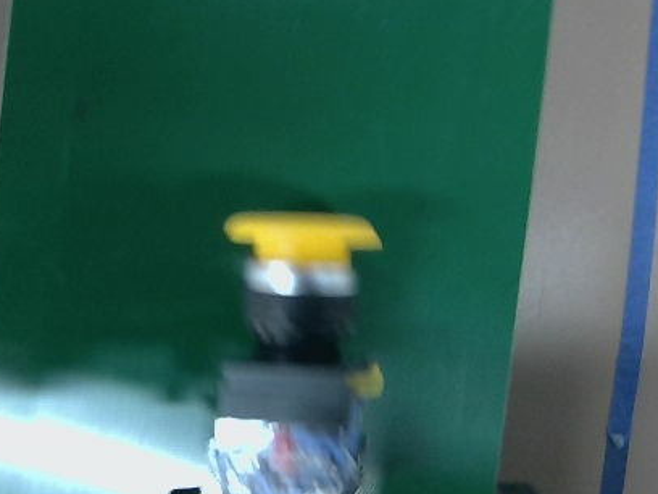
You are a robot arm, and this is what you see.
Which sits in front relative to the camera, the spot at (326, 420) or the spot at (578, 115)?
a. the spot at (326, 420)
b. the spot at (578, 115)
a. the spot at (326, 420)
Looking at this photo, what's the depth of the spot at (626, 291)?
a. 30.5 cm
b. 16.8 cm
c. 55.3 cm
a. 30.5 cm
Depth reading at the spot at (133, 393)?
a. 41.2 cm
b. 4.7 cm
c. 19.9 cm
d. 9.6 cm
c. 19.9 cm
